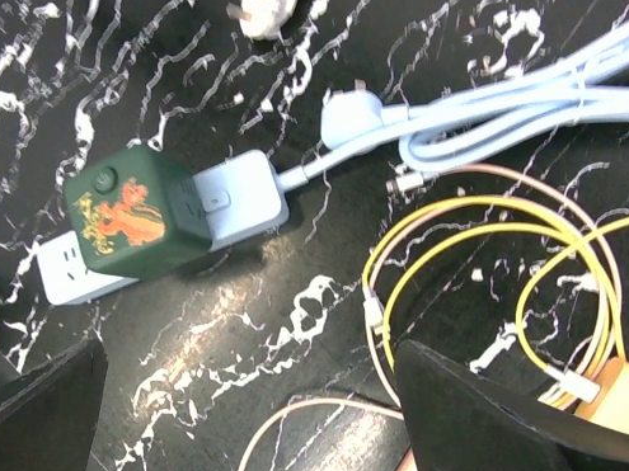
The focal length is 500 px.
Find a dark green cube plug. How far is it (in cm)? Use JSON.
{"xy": [136, 205], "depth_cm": 25.3}
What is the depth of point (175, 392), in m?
0.335
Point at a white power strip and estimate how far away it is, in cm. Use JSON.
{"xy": [240, 193], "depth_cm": 29.8}
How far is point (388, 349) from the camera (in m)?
0.275
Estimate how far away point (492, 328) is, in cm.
27.8
